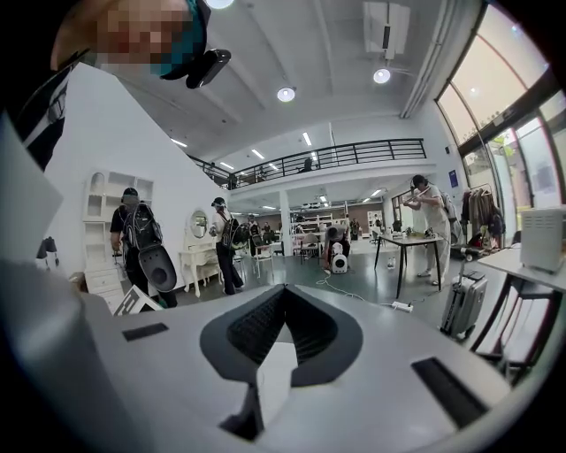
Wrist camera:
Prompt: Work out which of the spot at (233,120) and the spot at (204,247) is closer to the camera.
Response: spot at (204,247)

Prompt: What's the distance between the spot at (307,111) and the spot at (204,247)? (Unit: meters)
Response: 6.11

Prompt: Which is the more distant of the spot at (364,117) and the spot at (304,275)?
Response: spot at (364,117)

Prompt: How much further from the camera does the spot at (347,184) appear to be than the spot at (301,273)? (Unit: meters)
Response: 1.71

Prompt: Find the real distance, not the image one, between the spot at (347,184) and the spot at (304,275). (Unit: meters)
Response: 3.66

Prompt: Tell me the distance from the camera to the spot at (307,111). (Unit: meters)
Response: 4.60

